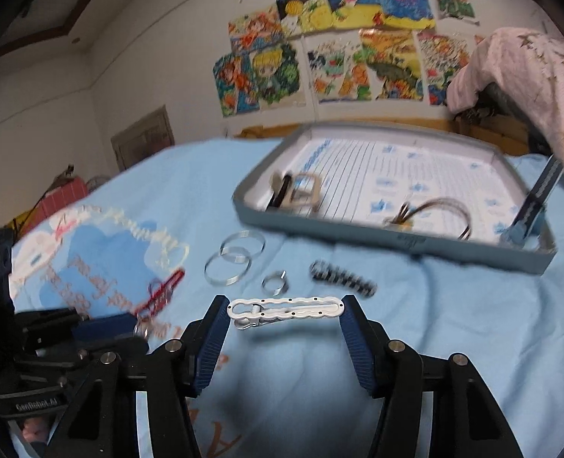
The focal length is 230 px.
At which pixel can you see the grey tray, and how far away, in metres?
[395,236], 0.173 metres

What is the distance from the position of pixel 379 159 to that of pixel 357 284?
8.57 inches

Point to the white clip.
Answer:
(286, 312)

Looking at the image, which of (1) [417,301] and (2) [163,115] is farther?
(2) [163,115]

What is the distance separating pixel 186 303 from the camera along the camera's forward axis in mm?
176

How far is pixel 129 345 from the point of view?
0.113 meters

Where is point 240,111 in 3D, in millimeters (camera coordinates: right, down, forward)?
(-230, -660, 1182)

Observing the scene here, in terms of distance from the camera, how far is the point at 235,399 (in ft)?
0.321

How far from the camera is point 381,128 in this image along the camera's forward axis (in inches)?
13.54

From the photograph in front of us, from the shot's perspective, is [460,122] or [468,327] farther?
[460,122]

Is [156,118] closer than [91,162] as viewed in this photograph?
Yes

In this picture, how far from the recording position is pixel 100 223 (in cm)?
26.1

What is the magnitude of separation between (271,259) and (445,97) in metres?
1.123

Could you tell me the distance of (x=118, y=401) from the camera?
0.041 meters

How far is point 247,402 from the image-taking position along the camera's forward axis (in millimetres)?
96

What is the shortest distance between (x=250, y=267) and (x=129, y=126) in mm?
2070

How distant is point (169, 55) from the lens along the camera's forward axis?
1.108 m

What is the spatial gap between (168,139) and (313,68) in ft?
3.668

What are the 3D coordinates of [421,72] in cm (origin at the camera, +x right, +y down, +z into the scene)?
(62.2, -72.0, 73.8)

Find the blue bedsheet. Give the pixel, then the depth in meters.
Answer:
(451, 327), 0.108 meters
